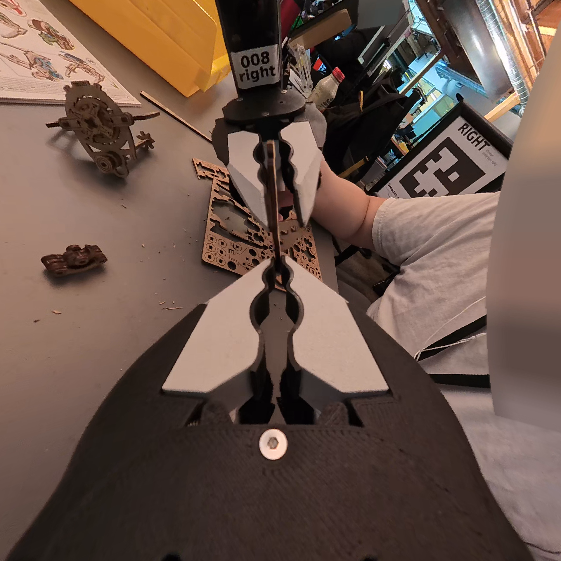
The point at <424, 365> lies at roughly 0.31 m from the camera.
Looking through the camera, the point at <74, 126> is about 0.19 m away.
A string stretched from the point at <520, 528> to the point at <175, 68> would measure 0.64 m.
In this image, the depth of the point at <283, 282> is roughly 0.13 m.
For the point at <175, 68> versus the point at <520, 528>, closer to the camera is the point at <520, 528>.
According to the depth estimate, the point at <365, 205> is 0.44 m from the camera.
